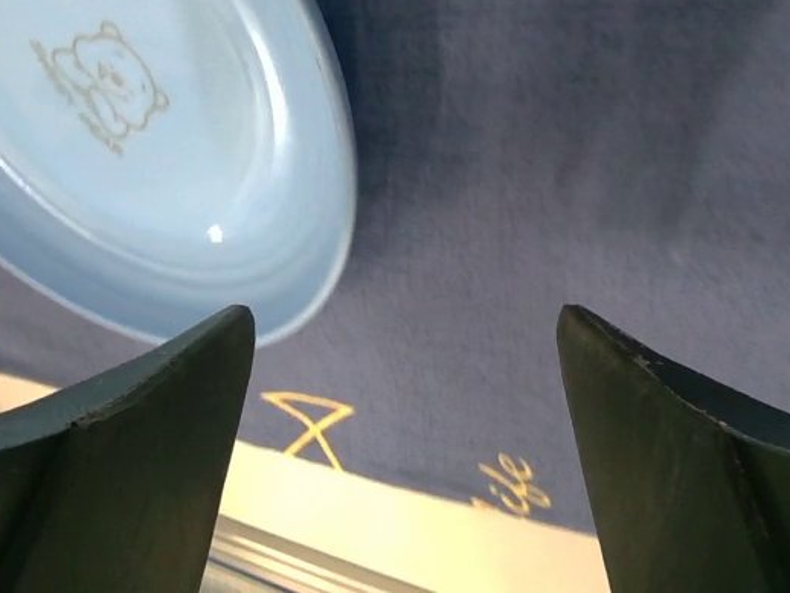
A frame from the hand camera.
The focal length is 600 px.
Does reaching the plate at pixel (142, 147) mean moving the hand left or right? left
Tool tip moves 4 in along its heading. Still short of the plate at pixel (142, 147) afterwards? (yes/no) no
